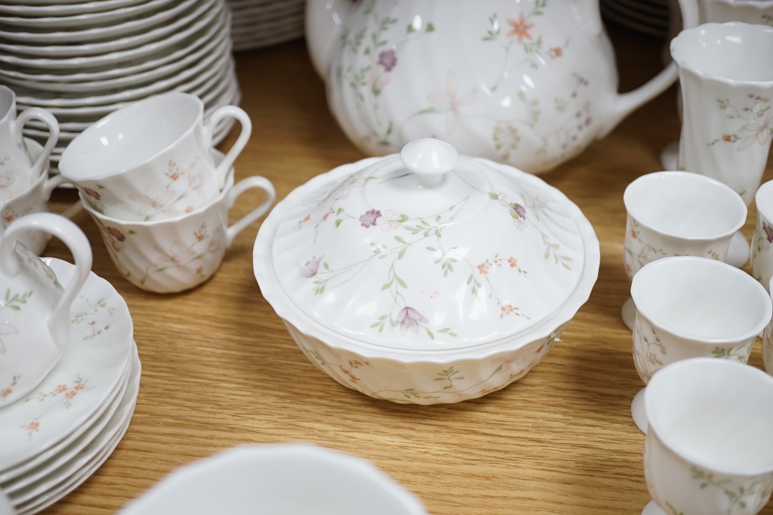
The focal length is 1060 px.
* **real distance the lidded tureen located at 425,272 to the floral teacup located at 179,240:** 157 mm
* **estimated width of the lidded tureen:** 172 mm
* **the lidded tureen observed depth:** 527 mm
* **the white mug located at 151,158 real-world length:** 107 mm
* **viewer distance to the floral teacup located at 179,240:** 603 mm
